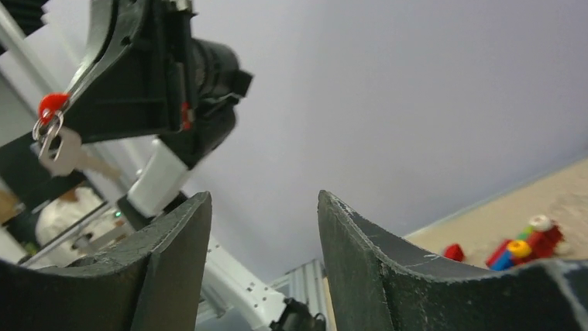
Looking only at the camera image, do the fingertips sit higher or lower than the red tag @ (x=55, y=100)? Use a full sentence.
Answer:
The fingertips are lower in the camera image.
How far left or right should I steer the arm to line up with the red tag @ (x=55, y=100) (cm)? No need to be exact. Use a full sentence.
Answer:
The off-center distance of the red tag @ (x=55, y=100) from the gripper centerline is 12 cm left.
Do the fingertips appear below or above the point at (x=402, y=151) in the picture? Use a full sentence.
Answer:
The fingertips appear below the point at (x=402, y=151) in the picture.
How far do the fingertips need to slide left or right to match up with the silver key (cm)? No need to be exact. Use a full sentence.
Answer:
Relative to the jaws, the side-to-side position of the silver key is 11 cm left.
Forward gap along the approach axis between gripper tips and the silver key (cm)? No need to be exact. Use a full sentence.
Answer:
The fingertips would draw level with the silver key after a forward move of 5 cm.
